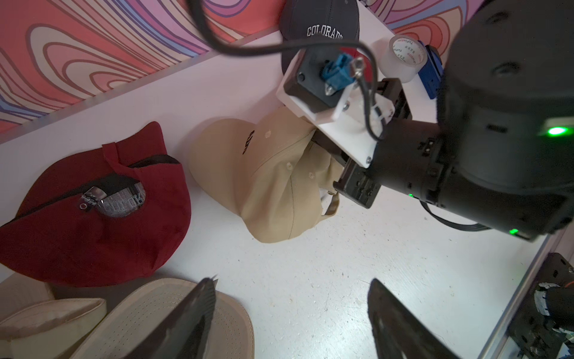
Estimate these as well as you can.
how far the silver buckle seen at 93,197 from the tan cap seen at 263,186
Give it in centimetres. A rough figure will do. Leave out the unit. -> 24
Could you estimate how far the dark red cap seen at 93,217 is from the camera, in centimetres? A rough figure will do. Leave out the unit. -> 26
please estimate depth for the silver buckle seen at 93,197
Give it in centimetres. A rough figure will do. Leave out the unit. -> 27
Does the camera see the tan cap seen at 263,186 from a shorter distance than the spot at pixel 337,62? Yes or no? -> No
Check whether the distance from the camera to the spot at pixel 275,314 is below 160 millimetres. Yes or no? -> No
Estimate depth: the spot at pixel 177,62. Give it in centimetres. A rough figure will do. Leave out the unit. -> 44
